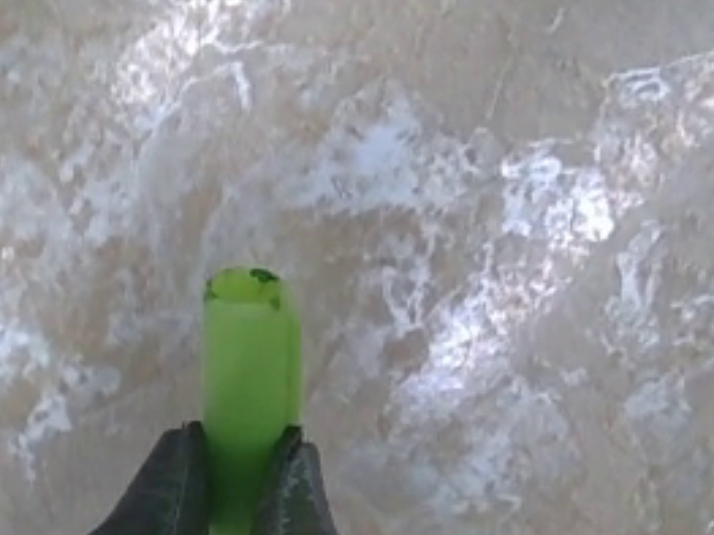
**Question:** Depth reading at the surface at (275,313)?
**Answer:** around 133 millimeters

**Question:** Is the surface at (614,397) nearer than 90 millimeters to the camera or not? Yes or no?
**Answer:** no

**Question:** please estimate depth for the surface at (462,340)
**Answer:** around 185 millimeters

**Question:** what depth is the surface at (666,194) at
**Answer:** around 186 millimeters

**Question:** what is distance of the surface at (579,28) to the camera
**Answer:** around 181 millimeters

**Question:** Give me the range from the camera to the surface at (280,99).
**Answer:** around 177 millimeters

